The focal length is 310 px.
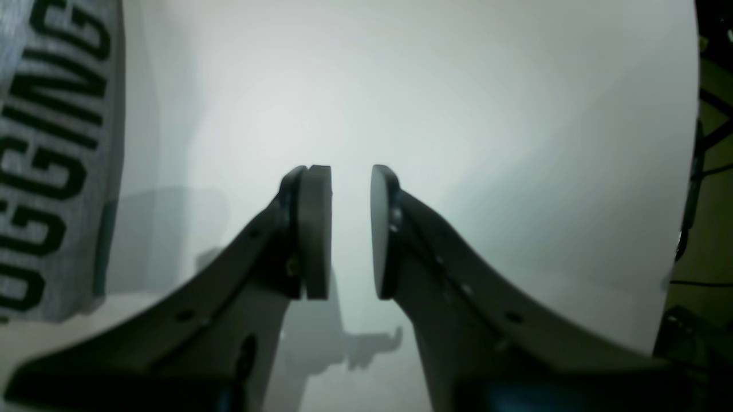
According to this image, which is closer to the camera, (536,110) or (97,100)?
(97,100)

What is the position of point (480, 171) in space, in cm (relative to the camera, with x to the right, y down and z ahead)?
(8.5, -2.6, 23.3)

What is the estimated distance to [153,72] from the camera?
162 mm

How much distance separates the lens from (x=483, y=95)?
22.7cm

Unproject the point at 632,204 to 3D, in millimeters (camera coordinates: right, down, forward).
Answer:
(247, -2, 288)

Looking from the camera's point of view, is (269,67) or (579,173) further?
(579,173)

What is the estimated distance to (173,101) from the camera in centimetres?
16.6

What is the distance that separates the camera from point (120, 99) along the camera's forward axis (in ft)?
0.521

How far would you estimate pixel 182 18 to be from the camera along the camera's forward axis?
0.162 meters

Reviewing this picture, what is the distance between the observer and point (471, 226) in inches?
9.28

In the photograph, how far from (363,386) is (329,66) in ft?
0.708

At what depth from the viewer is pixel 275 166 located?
0.611ft

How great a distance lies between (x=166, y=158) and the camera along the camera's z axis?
0.551 ft

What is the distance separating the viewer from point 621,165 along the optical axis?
10.96 inches

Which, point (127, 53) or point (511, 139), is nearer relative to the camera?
point (127, 53)

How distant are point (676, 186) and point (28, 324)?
50.8cm

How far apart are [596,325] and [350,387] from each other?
0.238m

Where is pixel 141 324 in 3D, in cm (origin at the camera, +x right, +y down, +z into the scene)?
(-3.9, 2.0, 5.4)

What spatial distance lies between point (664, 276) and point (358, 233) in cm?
33.1

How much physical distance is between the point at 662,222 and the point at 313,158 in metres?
0.345

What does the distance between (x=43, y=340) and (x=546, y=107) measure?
354 mm
